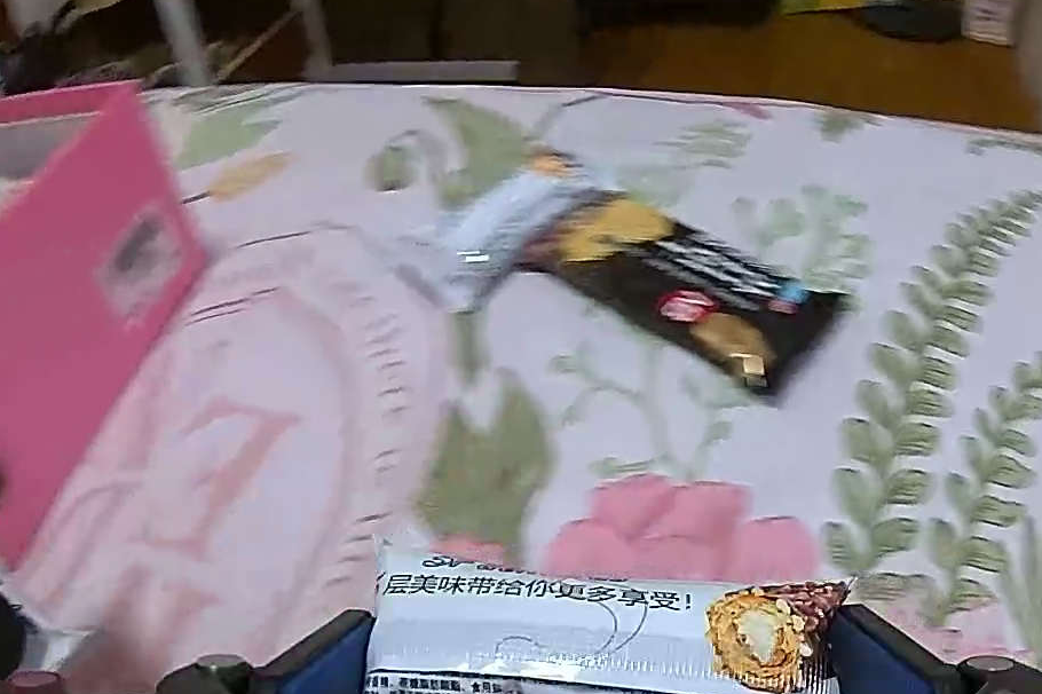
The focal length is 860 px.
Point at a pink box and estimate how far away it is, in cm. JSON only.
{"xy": [17, 356], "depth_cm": 27.5}
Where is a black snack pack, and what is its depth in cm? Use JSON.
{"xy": [654, 268], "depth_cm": 34.0}
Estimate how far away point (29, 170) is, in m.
0.360
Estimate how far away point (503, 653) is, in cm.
12.6
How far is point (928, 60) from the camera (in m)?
1.370
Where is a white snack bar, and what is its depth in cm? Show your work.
Position in the image: (679, 672)
Edge pixels: (370, 640), (838, 689)
Size in the image = √((838 - 370)² + (689 - 640)²) = 471 px
Physical size ≈ 7.3 cm
Depth = focal length × physical size / size in the image = 860 × 7.3 / 471 = 13.3 cm
